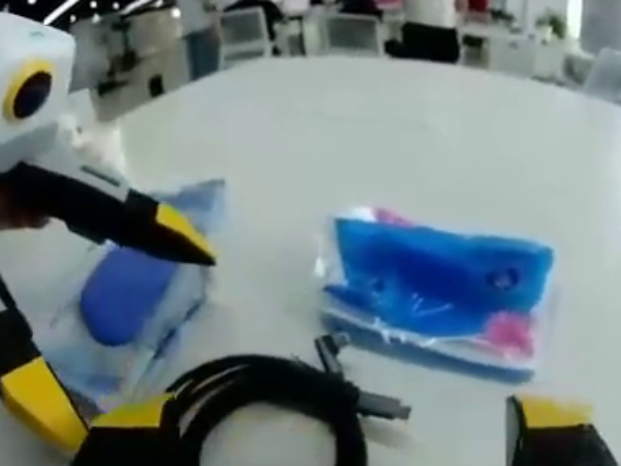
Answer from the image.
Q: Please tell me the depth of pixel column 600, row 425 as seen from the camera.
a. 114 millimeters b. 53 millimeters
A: a
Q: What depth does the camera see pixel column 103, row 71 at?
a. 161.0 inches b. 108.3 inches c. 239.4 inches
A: a
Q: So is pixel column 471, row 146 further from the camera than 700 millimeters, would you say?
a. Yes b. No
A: b
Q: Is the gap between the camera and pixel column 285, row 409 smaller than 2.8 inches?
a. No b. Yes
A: a
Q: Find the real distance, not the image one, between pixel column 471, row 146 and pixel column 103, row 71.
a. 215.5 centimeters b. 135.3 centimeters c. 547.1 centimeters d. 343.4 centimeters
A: c
